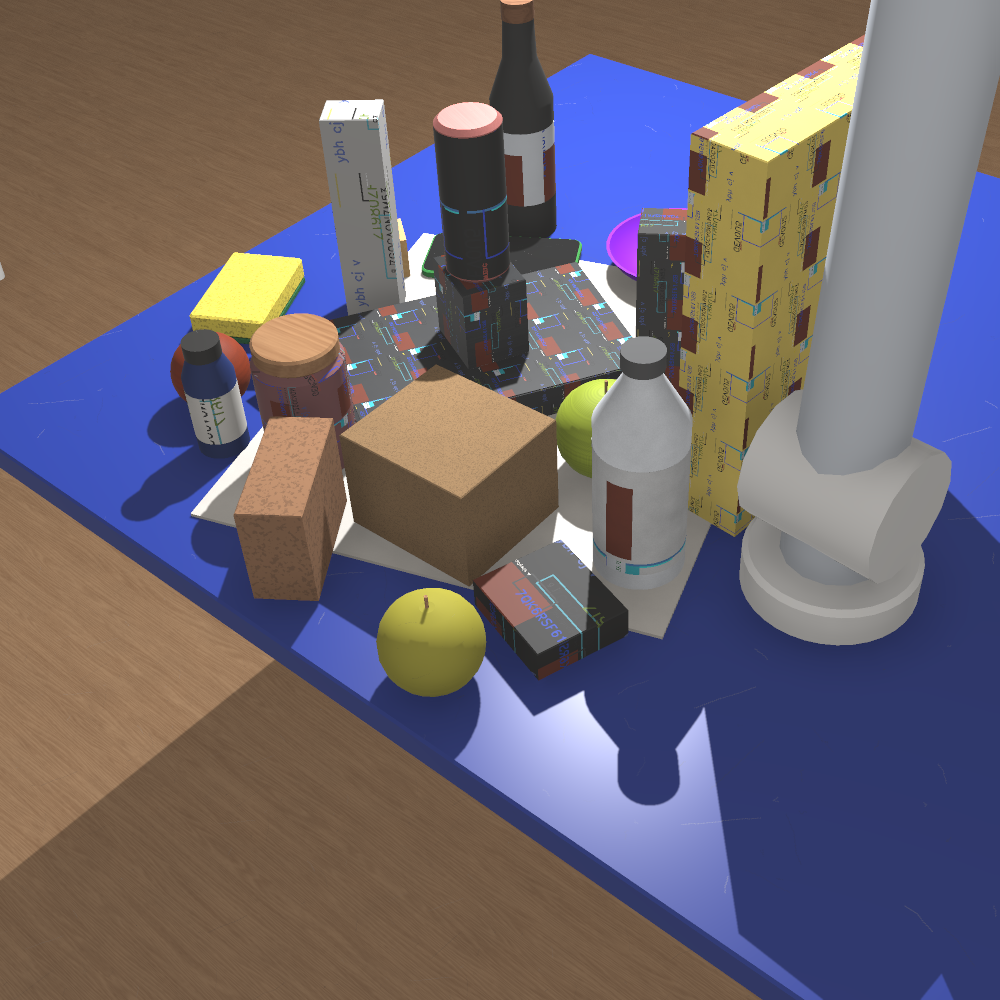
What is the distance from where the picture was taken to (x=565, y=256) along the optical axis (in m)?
1.29

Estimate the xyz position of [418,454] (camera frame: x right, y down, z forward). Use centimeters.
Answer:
(-5.8, -3.2, 96.1)

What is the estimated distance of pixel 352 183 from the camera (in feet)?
3.78

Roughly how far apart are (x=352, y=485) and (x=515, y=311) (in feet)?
0.70

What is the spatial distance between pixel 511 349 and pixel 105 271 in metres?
1.85

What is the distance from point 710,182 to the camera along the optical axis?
842mm

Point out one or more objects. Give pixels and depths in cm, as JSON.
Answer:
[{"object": "sponge", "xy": [248, 294], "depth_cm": 124.1}]

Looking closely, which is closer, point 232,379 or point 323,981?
point 232,379

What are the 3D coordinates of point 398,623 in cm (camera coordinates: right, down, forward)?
(-6.6, 8.0, 87.8)

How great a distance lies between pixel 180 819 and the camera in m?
1.75

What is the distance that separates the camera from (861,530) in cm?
85.2

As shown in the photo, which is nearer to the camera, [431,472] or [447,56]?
[431,472]

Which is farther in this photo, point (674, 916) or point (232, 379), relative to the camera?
point (232, 379)

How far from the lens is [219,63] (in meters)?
3.48

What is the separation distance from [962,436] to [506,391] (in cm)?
36.7

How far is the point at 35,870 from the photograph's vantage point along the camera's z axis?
5.607 ft

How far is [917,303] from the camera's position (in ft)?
2.56

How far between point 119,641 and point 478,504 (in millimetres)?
1199
